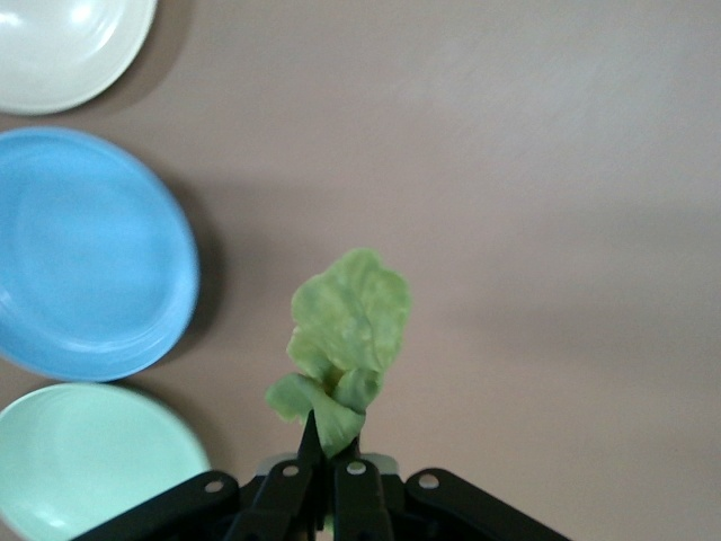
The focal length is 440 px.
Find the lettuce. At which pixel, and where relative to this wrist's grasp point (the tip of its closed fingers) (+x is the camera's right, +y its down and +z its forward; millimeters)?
(344, 327), offset (4, -41, -14)

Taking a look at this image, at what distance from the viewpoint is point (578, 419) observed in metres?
0.394

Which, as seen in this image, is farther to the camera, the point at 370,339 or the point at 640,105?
the point at 640,105

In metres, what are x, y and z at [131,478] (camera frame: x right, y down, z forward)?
(-0.215, 0.191, 0.401)

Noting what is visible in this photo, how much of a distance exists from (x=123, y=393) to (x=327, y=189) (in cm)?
24.1

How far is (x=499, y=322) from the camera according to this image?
36.8 cm

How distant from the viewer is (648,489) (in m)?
0.415

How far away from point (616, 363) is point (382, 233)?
0.236m

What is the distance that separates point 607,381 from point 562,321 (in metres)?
0.075

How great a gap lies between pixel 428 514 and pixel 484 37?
1.023 ft

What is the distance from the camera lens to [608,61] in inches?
12.26

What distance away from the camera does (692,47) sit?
12.16 inches

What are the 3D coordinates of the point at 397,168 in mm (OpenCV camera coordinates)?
(26, -79, 333)

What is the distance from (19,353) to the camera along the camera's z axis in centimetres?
35.3

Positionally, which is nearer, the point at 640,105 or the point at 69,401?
the point at 640,105

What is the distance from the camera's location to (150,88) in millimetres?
317

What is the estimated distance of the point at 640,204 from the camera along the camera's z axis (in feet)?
1.114

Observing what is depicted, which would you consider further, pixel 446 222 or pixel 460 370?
pixel 460 370
